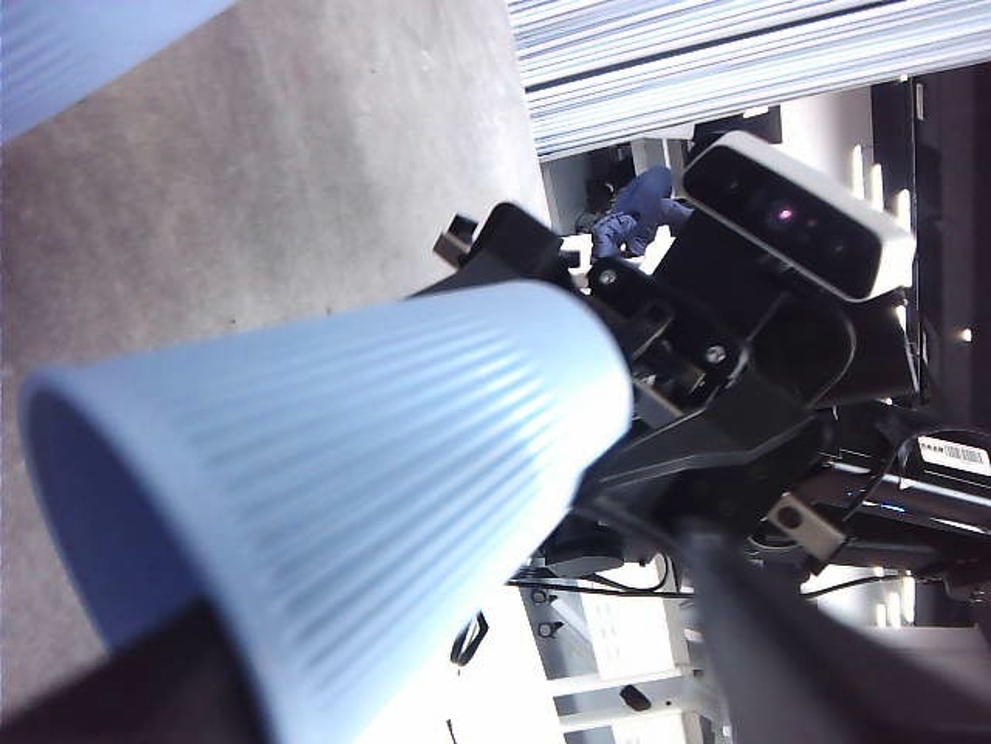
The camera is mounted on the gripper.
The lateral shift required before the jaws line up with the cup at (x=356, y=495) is 2 centimeters to the left.
